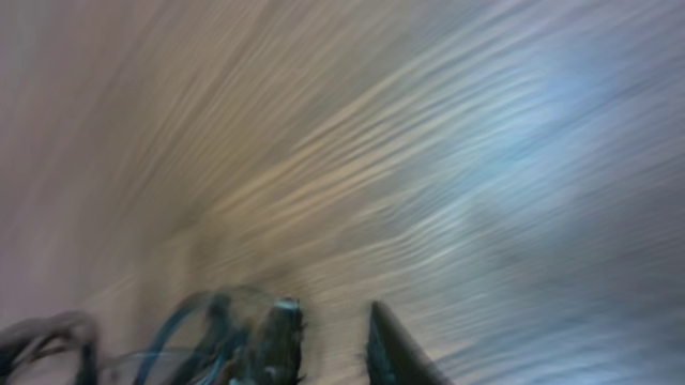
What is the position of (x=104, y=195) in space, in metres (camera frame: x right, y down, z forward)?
(-0.291, 0.006, 0.426)

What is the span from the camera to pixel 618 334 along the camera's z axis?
16.3 centimetres

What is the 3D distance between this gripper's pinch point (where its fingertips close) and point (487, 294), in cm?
13.0

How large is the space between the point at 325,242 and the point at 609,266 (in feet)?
0.535

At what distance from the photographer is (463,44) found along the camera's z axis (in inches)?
7.62

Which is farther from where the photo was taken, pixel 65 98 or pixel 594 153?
pixel 65 98

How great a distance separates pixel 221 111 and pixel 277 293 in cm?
16.3

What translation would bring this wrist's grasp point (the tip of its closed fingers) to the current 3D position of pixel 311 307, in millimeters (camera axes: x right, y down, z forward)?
(-21, 53, 165)

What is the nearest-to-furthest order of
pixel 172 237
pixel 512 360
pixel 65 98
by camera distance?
1. pixel 512 360
2. pixel 172 237
3. pixel 65 98

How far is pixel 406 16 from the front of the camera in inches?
8.30

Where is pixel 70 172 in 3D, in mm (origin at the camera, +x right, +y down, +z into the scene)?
(-374, -25, 477)

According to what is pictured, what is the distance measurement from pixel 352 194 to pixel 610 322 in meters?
0.153

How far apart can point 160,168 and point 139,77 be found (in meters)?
0.105

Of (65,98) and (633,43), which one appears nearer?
(633,43)

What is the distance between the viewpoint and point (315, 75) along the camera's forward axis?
0.249m

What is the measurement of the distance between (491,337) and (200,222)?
0.850ft

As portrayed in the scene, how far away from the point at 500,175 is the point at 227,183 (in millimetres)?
219

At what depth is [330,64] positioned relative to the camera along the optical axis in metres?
0.241

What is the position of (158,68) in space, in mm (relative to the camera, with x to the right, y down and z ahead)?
(-185, -124, 353)

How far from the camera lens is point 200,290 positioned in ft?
1.086

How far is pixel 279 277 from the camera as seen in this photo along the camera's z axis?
0.276m

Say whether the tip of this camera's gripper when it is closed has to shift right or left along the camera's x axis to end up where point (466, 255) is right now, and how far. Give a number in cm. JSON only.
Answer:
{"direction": "right", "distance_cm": 7.2}

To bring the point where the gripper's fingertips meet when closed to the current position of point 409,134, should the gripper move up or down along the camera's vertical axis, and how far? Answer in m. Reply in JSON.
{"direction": "up", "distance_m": 0.069}

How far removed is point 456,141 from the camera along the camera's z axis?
198 millimetres

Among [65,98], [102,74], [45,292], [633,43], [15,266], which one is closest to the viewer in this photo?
[633,43]

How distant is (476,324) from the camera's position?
0.197 metres
